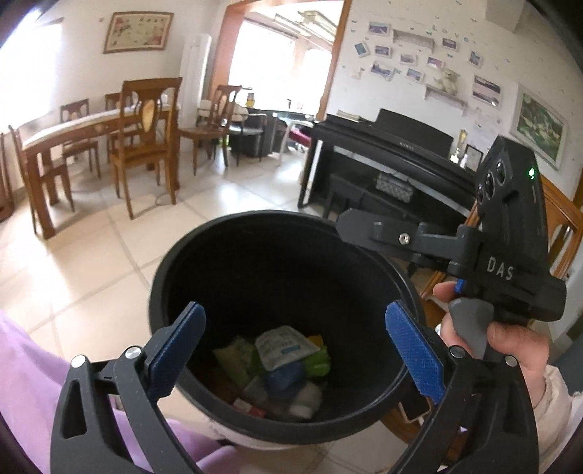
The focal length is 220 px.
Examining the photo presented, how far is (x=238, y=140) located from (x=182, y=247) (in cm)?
263.1

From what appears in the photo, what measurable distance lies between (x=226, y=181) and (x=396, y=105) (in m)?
1.72

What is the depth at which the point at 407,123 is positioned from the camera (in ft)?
4.27

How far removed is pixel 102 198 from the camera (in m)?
1.47

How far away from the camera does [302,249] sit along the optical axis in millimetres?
318

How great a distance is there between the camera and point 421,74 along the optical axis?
1.23m

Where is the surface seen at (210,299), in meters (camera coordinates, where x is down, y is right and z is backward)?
(0.075, -0.110, -0.283)

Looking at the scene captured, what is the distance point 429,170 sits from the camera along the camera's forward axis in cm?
111.6

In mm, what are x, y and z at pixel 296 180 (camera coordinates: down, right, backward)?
(-696, 45, -2411)

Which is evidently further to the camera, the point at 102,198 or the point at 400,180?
the point at 102,198

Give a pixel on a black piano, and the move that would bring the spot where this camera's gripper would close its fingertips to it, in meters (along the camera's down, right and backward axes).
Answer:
[386,160], offset (-0.545, 0.581, -1.102)

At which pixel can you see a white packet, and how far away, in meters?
[282,345], 0.347 meters

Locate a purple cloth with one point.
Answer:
[22,368]

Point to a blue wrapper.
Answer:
[284, 376]

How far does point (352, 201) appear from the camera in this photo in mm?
1407

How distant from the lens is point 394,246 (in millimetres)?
97

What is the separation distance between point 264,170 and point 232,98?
944 millimetres

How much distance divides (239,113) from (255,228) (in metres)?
2.33

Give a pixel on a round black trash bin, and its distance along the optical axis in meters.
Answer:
(160, 288), 0.173 meters

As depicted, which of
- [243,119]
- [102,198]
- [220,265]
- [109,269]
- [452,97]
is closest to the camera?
[220,265]

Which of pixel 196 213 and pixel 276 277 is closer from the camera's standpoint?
pixel 276 277

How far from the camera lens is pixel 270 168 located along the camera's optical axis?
8.505 feet
